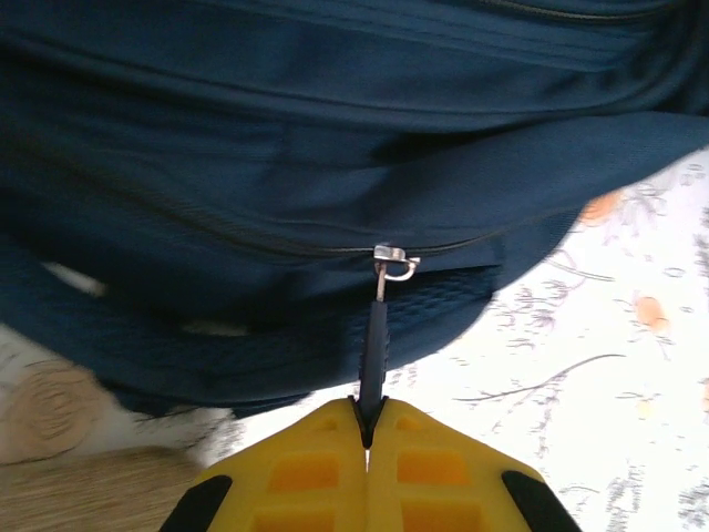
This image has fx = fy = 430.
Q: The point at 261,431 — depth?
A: About 14.7 centimeters from the camera.
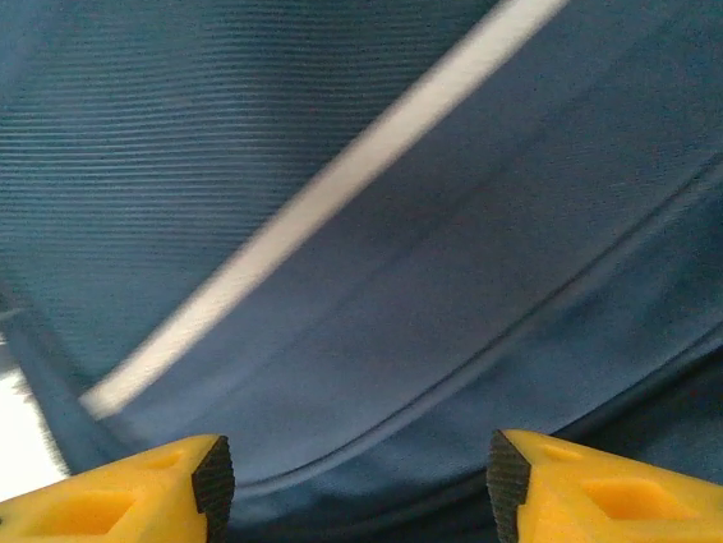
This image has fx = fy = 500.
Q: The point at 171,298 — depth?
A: About 14.9 centimeters from the camera.
